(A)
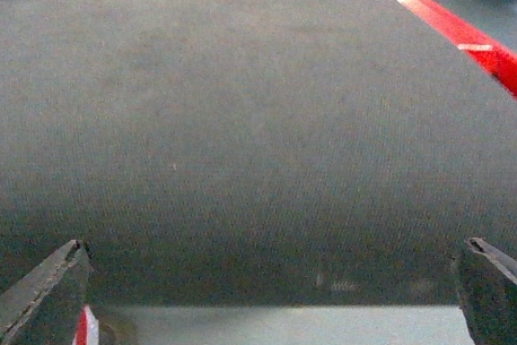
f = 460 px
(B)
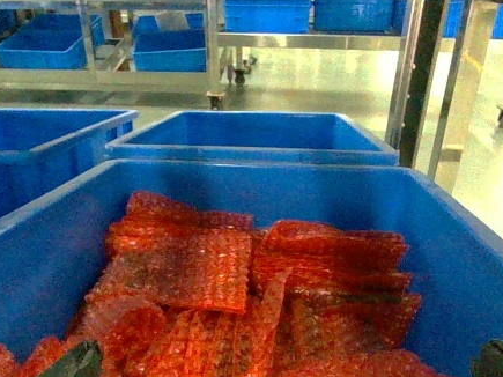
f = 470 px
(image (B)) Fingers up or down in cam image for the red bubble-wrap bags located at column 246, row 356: down
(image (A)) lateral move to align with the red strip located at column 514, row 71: right 19.1 cm
